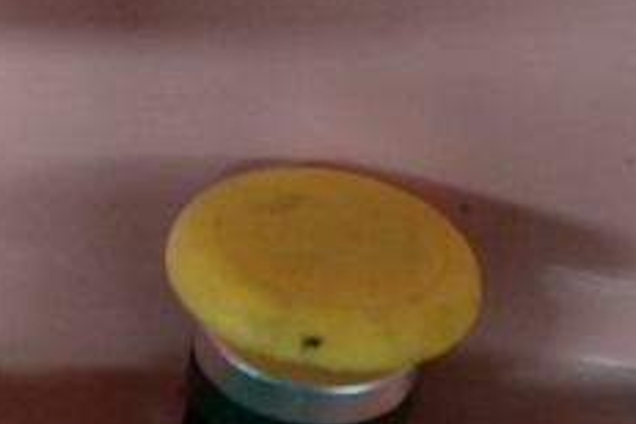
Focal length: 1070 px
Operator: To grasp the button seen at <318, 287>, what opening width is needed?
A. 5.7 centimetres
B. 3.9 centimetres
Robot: B
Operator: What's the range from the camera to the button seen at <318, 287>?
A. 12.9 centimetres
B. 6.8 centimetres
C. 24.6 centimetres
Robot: A
